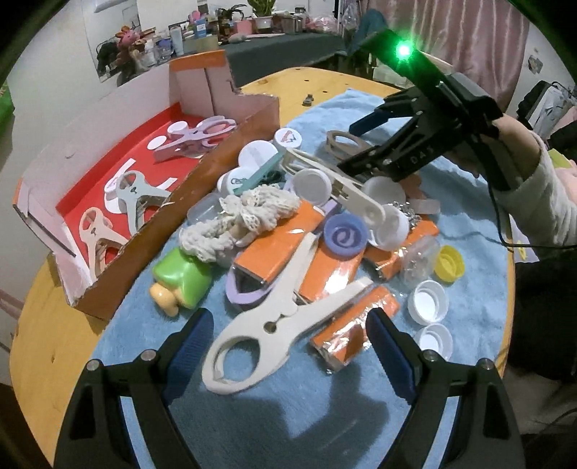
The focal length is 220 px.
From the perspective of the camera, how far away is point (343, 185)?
15.9 cm

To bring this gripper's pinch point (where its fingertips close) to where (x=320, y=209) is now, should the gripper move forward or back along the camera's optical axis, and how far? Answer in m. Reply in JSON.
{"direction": "forward", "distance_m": 0.022}

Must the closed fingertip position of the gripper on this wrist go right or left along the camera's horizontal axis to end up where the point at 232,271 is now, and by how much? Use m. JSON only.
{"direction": "left", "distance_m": 0.035}

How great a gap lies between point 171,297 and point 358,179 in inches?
7.08

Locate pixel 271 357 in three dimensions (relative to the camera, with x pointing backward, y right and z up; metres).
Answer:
(-0.107, -0.009, -0.056)

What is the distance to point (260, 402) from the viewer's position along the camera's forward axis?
0.112 metres

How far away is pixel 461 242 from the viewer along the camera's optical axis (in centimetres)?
16.6

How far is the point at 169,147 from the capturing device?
0.700ft

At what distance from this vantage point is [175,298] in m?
0.125

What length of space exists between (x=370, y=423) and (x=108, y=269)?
20.1 cm

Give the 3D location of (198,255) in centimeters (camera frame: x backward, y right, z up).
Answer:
(-12.3, -5.3, -0.3)

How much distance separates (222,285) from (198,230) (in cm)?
4.2

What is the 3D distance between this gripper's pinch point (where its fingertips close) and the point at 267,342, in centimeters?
2.8

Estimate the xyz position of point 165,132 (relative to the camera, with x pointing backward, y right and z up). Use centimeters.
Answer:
(-26.4, -18.9, 18.0)

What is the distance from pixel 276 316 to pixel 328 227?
72mm

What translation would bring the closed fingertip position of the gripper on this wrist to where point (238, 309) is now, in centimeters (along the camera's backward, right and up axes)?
(-0.9, -3.3, -0.4)

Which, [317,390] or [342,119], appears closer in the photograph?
[317,390]

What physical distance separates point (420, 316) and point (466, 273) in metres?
0.078

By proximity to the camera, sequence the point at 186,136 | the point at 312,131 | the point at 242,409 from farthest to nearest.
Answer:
1. the point at 312,131
2. the point at 186,136
3. the point at 242,409

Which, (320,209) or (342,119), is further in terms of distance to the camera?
(342,119)

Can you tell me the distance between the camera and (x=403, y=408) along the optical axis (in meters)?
0.105

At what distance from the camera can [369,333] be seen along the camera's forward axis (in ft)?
0.339

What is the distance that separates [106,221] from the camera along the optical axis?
0.537ft

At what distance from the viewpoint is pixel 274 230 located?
5.52 inches

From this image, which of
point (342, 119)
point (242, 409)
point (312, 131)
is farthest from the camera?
point (342, 119)

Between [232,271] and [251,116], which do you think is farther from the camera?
[251,116]

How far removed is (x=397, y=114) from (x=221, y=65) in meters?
0.214
